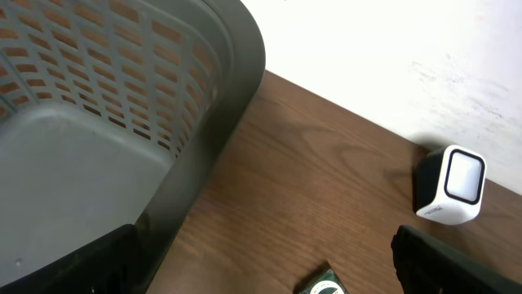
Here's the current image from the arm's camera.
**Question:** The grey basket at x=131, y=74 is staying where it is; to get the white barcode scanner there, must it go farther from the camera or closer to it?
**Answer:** closer

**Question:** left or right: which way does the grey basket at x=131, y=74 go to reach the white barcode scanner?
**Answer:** right

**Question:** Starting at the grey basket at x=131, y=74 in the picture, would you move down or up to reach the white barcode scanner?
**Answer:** down

